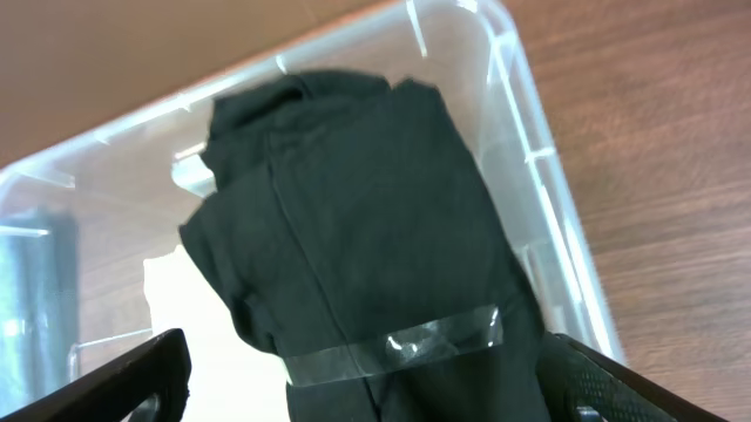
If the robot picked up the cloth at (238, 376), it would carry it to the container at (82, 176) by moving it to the left in the frame.
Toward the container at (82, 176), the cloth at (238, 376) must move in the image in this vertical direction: up.
